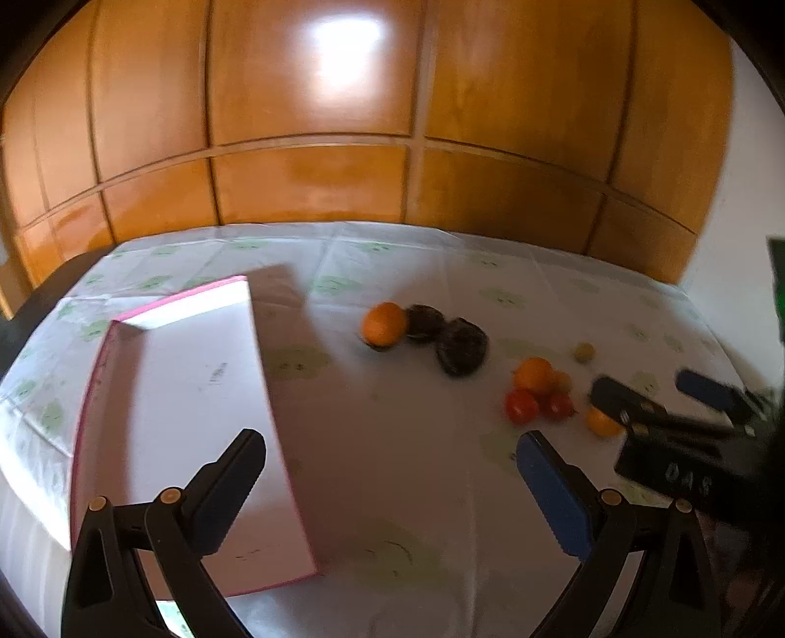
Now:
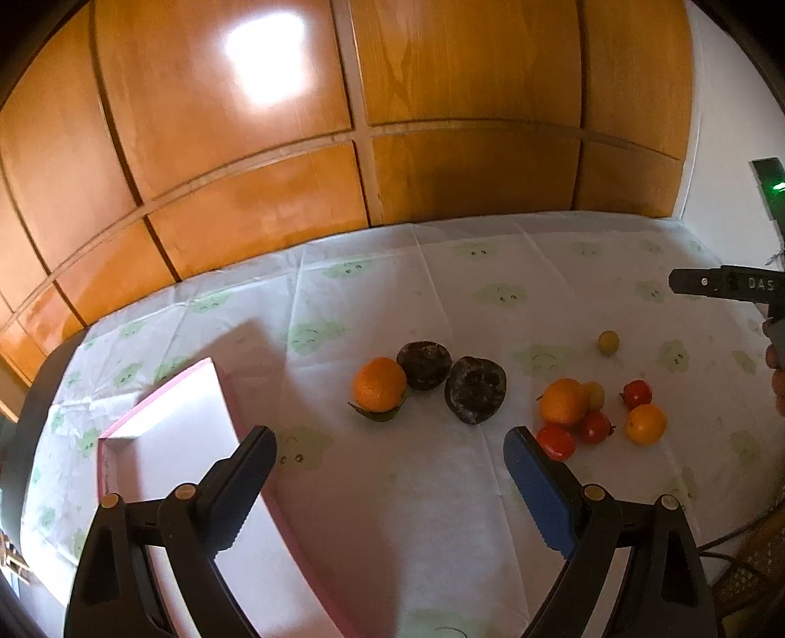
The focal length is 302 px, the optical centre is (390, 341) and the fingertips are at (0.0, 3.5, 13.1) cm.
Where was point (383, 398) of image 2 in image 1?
[386, 331]
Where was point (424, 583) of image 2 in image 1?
[384, 496]
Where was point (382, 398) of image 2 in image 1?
[384, 331]
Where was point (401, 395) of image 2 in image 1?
[400, 336]
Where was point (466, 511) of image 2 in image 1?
[435, 440]
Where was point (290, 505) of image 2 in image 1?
[282, 401]
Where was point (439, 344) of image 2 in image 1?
[438, 311]
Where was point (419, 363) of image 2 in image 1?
[419, 319]
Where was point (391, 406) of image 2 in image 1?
[390, 341]
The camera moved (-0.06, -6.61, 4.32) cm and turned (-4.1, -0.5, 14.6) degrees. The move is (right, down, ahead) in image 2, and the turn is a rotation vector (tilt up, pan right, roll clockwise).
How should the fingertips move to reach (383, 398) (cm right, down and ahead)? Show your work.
Same point in image 1: (386, 331)
Lens distortion: small
Corrected for the turn = (386, 331) rotated by (4.1, 0.5, -14.6) degrees = (383, 311)
Shift in y = 311 - 398 = -87 px
Pixels from centre = 311 - 341 = -30 px
Depth = (focal length * move down - pixels from centre * move ahead) / shift = (302 * (-6.61) - (-30) * 4.32) / (-87) = (-1996.22 - (-129.6)) / (-87) = -1866.62 / (-87) = 21.5 cm
Right of the camera = (x - centre x) * depth / focal length = (383 - 390) * 21.5 / 302 = -0.5 cm
Down from the camera = (y - centre y) * depth / focal length = (398 - 341) * 21.5 / 302 = 4.1 cm
Offset = (right, down, depth) - fingertips = (-0.5, 4.1, 21.5) - (0.0, 3.5, 13.1) = (-0.5, 0.6, 8.4) cm
Would closing now pinch that exact spot? no
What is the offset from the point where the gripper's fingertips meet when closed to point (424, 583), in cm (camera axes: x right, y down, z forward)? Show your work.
Same point in image 1: (384, 496)
Lens distortion: too large to triangulate
Estimated depth ~ 14.2 cm
Right of the camera ~ 2.1 cm
Down from the camera ~ 15.0 cm
Offset = (right, down, depth) - fingertips = (2.1, 15.0, 14.2) - (0.0, 3.5, 13.1) = (2.1, 11.5, 1.1) cm
Would closing now pinch that exact spot? no
